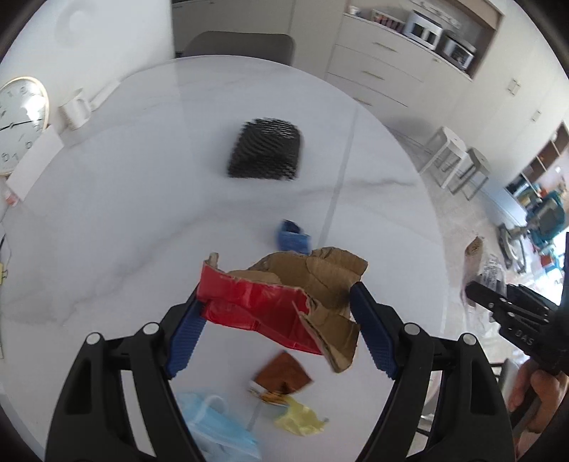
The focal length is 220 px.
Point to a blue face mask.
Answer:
(217, 426)

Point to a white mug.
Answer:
[75,113]

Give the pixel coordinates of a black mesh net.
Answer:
(265, 152)

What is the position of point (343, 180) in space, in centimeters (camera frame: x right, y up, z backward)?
(10.8, 9.1, -35.9)

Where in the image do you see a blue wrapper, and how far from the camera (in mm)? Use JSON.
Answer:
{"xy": [293, 240], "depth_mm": 279}

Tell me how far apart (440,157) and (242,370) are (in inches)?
91.20

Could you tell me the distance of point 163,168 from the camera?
1.063 ft

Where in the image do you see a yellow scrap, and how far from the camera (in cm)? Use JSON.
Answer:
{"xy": [298, 419], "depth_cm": 17.5}

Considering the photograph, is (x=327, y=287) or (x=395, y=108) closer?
(x=327, y=287)

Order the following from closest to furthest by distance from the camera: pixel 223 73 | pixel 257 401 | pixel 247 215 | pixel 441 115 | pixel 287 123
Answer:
pixel 257 401
pixel 247 215
pixel 287 123
pixel 223 73
pixel 441 115

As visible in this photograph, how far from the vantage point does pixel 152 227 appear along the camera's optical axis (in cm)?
27.4

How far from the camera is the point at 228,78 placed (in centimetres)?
49.6

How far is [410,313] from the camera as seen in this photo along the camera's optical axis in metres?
0.266

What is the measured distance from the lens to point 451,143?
1222 mm

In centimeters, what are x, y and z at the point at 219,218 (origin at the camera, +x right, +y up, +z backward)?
(-8.5, 2.1, -29.5)

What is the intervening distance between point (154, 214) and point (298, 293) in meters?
0.288

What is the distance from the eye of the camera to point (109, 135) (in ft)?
1.160

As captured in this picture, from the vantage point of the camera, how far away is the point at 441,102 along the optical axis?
1.275m

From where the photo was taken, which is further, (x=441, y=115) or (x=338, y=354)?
(x=441, y=115)

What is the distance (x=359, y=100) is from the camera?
5.399 ft

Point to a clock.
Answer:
[17,117]

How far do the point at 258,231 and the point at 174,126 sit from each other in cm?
30.1

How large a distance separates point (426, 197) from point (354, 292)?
1.323 feet
